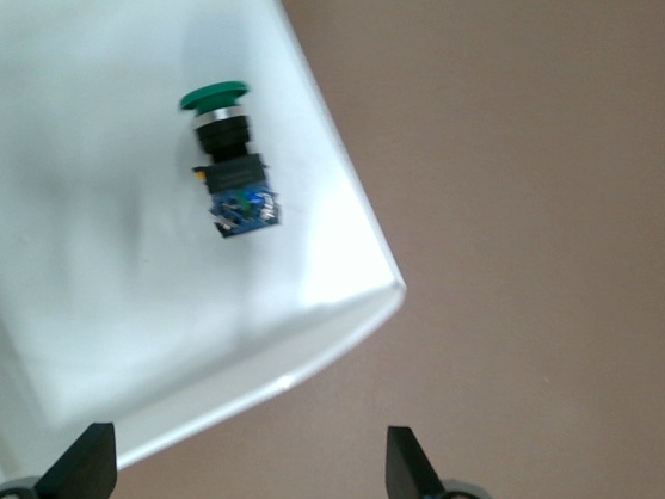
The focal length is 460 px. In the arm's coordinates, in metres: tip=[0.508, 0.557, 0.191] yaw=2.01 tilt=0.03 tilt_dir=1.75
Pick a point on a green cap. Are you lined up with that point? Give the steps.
Green cap: at (220, 94)
Where the gripper would land: (261, 328)
Gap right in the picture ≈ -0.019 m
Gap up in the picture ≈ 0.141 m
Picture right, in the arm's axes = (cos(yaw), sin(yaw)) = (cos(2.01), sin(2.01)) = (-0.425, 0.905)
Picture up, in the arm's axes = (-sin(yaw), cos(yaw)) = (-0.905, -0.425)
Move = gap right × picture right + gap up × picture up = -0.019 × (-0.425, 0.905) + 0.141 × (-0.905, -0.425) = (-0.120, -0.077) m
New position = tip + move = (0.508, 0.557) + (-0.120, -0.077) = (0.388, 0.480) m
Length of the move = √((-0.120)² + (-0.077)²) = 0.143 m
Lined up (within 0.02 m)? 0.143 ≥ 0.02, so no
